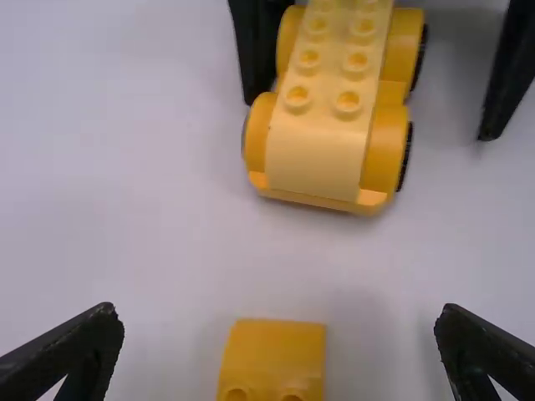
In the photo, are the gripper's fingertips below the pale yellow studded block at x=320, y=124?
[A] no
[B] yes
[B] yes

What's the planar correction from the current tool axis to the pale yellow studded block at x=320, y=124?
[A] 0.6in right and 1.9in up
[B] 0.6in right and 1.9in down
[A] 0.6in right and 1.9in up

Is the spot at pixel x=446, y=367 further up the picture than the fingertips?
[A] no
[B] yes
[A] no

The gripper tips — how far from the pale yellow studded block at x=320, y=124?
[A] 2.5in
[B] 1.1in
[A] 2.5in

